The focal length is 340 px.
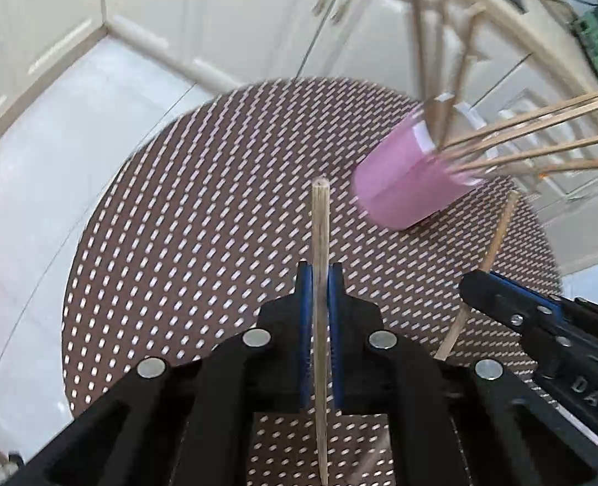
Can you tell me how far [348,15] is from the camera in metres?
0.600

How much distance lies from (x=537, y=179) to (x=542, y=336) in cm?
83.8

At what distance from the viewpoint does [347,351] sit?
0.080 metres

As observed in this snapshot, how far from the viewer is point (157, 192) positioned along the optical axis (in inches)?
10.00

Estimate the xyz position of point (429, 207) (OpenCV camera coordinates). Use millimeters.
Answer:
(106, -27, 262)

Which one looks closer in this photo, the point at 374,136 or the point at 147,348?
the point at 147,348

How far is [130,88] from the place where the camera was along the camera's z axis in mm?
976

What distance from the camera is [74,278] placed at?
0.215m

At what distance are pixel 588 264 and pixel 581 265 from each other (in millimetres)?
32

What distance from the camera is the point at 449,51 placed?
56.6 centimetres

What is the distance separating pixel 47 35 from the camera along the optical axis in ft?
2.299

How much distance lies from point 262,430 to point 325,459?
0.050 meters

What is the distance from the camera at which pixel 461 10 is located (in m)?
0.474

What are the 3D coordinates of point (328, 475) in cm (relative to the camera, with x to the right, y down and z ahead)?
(1.9, 18.5, 22.3)

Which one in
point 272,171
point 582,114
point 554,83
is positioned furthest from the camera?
point 554,83

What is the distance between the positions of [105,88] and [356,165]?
1.052 meters

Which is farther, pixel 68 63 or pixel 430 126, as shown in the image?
pixel 68 63
